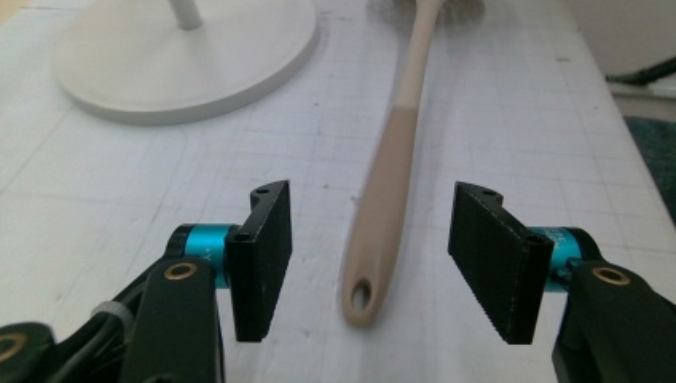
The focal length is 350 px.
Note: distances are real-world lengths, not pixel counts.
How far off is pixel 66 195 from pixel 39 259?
4.0 cm

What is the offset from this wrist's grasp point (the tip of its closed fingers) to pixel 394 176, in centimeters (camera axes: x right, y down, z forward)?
(1.9, -1.5, 6.5)

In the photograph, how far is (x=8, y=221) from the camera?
0.195 m

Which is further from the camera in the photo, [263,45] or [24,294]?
[263,45]

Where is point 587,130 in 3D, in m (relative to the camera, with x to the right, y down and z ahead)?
(0.159, -0.039, 0.219)

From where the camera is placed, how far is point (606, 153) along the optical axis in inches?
8.17

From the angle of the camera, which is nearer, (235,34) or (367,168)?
(367,168)

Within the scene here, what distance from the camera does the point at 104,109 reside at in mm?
230

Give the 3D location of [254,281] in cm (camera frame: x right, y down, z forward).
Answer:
(-1.8, 2.0, 7.6)

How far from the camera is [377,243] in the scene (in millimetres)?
161

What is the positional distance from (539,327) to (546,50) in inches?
8.57

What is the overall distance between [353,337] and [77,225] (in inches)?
6.42

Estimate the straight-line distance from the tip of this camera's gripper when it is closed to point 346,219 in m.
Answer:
0.075

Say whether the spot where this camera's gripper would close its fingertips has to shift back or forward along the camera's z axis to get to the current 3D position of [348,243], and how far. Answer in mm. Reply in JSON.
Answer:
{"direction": "forward", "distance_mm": 66}

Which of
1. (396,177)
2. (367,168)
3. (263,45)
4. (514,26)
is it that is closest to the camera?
(396,177)

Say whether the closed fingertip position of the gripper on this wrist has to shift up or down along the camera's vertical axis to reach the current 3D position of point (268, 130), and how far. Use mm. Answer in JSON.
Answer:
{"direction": "up", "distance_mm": 48}

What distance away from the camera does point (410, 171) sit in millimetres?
186

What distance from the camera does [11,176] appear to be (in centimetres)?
21.3

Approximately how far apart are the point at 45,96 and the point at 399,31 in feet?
0.907

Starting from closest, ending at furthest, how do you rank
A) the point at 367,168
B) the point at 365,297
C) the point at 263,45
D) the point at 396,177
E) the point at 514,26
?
the point at 365,297 → the point at 396,177 → the point at 367,168 → the point at 263,45 → the point at 514,26

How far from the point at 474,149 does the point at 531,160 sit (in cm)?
3.4

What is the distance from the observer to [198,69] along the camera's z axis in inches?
9.78

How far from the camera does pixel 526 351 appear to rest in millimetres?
148

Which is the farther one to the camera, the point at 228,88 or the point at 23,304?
the point at 228,88

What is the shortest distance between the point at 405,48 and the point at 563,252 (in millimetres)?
233

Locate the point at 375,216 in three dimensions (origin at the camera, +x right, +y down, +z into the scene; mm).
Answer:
(18, 12, 167)

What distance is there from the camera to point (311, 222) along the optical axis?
0.614 feet
